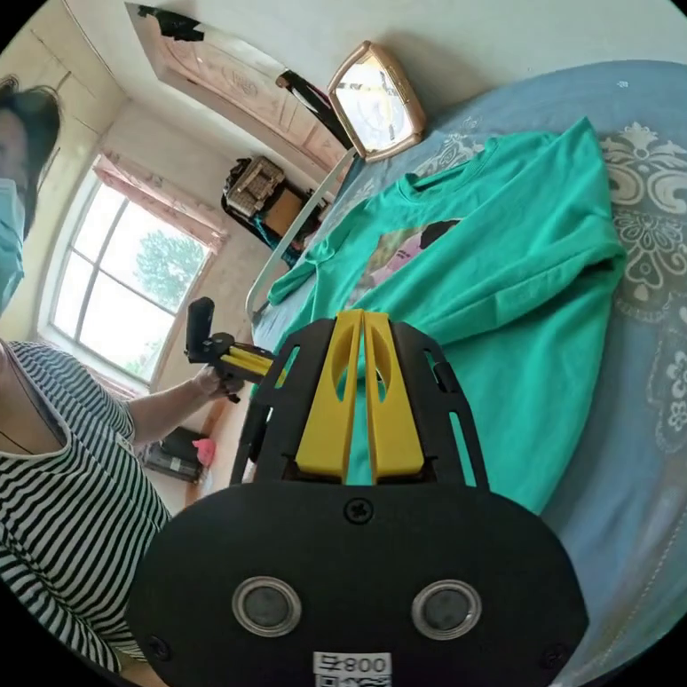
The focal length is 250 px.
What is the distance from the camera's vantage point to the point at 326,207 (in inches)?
74.01

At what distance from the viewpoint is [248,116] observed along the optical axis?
4.086 ft

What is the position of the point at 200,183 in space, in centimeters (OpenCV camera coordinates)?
(-158.3, -166.7, 206.1)

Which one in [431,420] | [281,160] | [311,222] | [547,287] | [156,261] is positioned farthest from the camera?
[156,261]

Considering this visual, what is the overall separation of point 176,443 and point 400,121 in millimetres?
3863

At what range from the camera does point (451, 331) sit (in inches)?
8.54

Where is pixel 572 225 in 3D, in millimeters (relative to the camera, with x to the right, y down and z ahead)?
(200, -98, 142)

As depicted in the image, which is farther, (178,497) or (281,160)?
(178,497)

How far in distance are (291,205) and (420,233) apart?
2054mm

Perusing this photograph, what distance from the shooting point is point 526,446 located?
138 mm

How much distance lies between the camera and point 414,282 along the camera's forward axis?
30.8 centimetres

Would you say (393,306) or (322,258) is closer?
(393,306)

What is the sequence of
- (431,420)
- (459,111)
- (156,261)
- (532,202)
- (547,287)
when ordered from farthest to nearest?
(156,261)
(459,111)
(532,202)
(547,287)
(431,420)

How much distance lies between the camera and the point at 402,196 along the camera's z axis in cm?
44.0

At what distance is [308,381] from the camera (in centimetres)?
8.3

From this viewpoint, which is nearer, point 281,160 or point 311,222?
point 281,160

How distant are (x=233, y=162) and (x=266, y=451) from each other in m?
3.037

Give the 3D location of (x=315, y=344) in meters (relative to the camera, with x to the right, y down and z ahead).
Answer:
(-0.011, 0.001, 0.096)

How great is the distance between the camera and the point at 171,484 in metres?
2.759

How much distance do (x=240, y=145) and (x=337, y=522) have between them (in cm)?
254.1

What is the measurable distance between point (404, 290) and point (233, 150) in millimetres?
2637

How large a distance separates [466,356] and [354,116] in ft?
3.049

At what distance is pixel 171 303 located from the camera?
271.9cm
